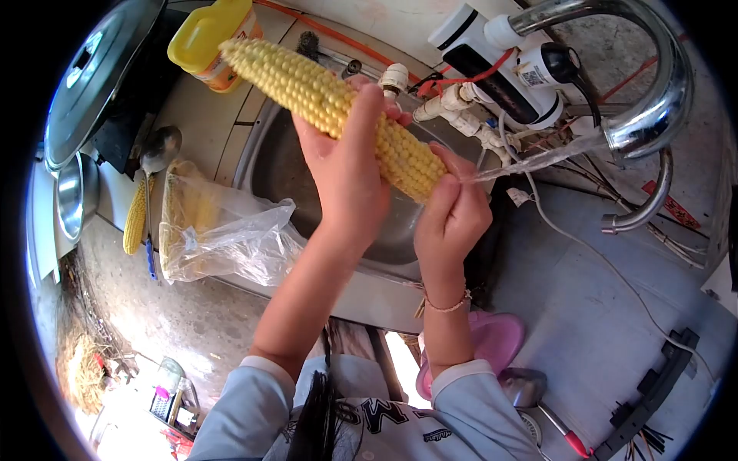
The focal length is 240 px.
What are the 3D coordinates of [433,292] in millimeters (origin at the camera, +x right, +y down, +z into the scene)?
(49, 58, 245)

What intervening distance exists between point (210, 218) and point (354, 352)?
0.41 metres

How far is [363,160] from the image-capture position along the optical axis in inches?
5.41

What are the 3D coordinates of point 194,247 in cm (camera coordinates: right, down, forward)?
(-34.6, 1.6, 32.0)

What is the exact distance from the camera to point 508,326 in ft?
2.13

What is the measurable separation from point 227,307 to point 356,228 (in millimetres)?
1390

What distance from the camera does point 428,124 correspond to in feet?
1.53

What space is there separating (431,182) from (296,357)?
233 millimetres

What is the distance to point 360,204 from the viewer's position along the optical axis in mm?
155

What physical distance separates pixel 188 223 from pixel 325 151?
0.38m

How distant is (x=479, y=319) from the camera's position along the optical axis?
21.91 inches

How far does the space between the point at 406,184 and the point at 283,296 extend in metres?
0.16

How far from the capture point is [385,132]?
0.15 meters

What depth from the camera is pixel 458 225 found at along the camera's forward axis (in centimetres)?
18.2

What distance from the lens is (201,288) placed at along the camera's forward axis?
1.08 meters

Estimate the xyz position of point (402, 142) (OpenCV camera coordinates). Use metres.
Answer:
(0.010, -0.067, 0.157)

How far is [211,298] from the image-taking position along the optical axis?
3.709 ft
